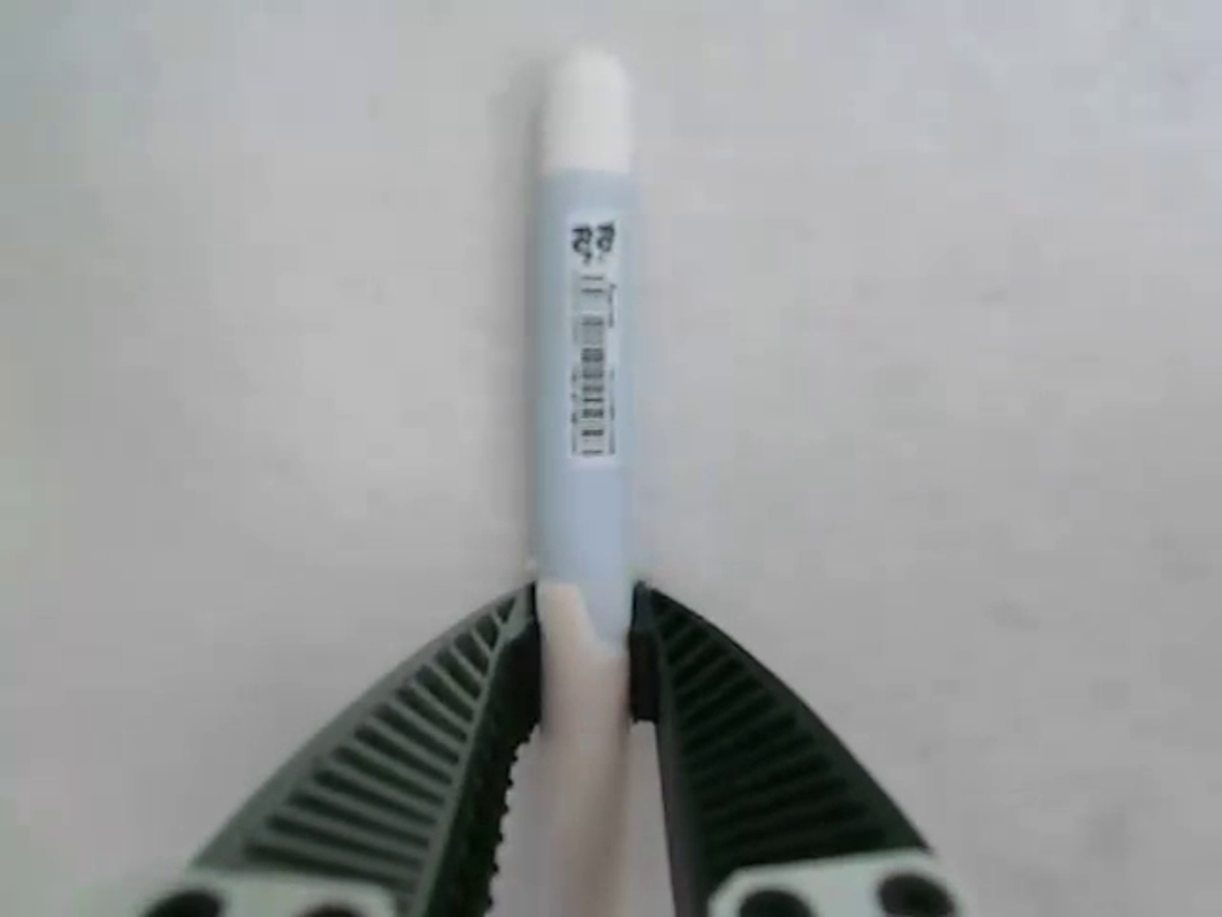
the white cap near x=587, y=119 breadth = 1.2 cm
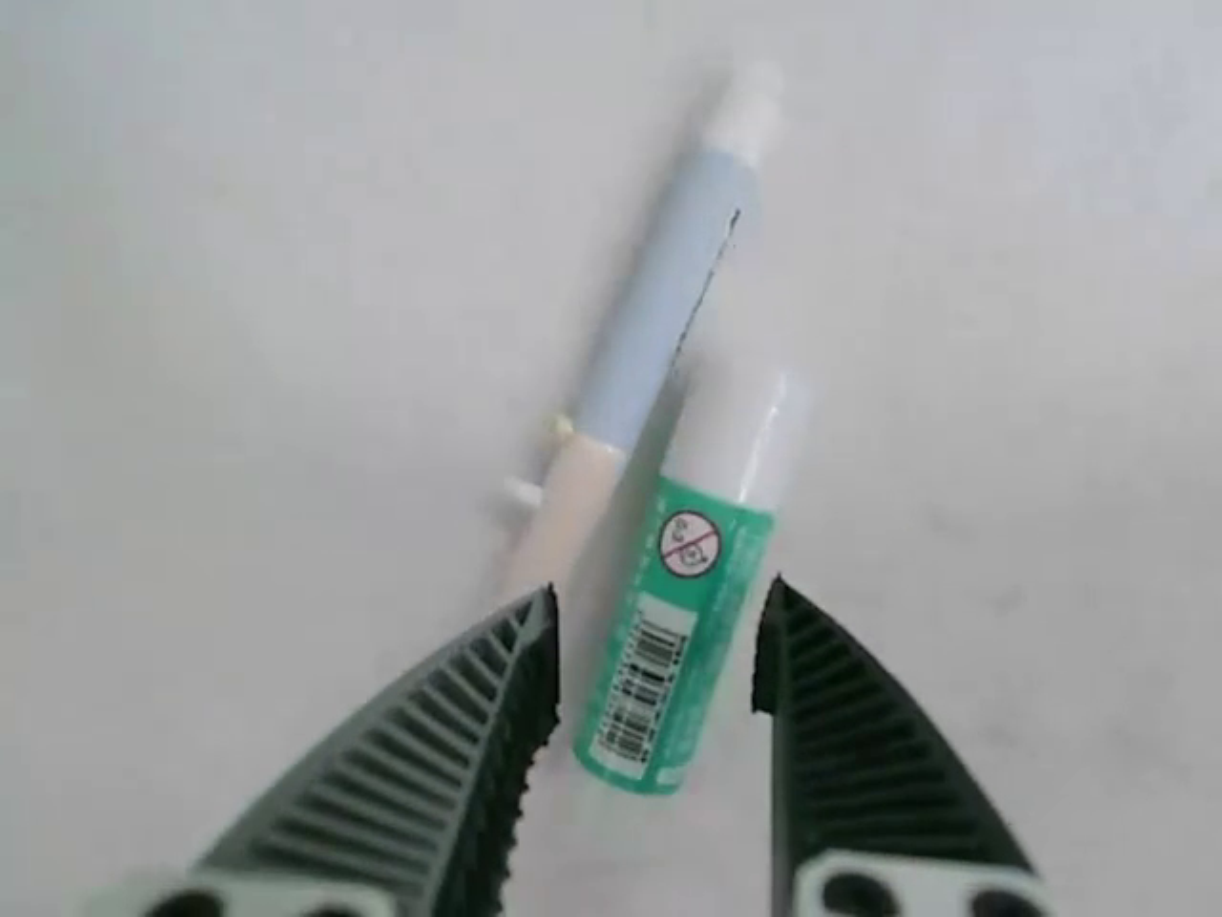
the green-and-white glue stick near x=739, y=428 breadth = 1.8 cm
